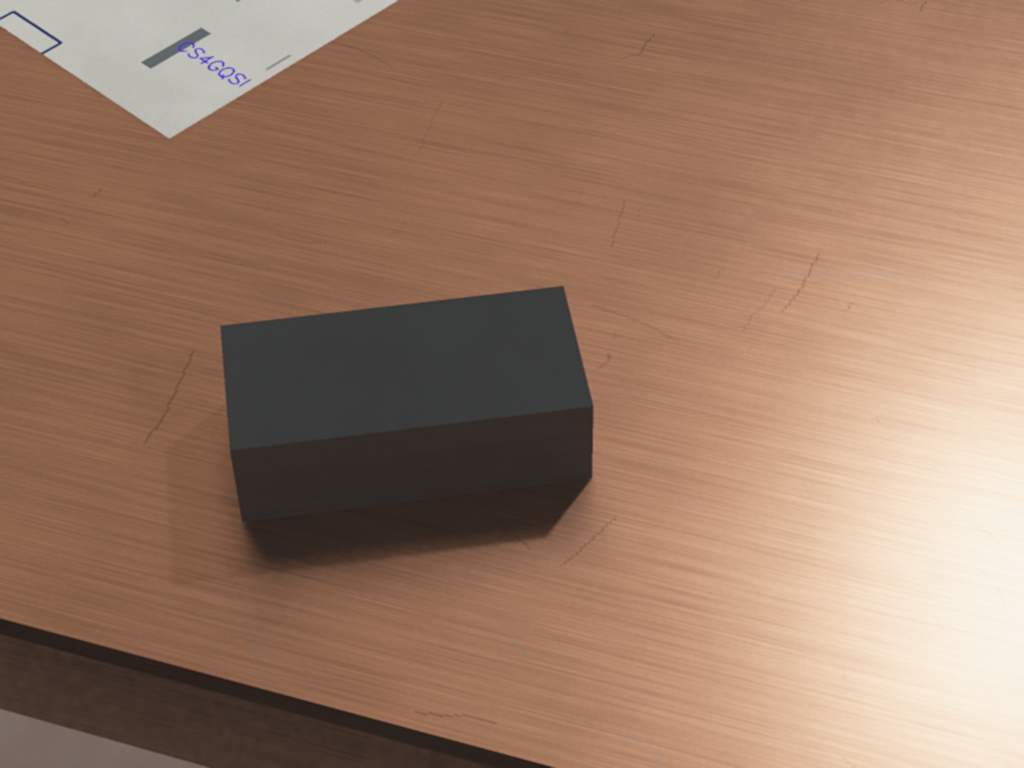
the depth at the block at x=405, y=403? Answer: 0.39 m
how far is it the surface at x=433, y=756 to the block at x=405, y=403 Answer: 0.07 m
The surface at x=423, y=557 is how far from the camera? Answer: 0.39 m
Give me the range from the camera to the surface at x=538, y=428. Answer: 0.39 m
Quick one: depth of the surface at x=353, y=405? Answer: 0.39 m
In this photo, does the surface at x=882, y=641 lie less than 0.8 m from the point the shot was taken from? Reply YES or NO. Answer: YES
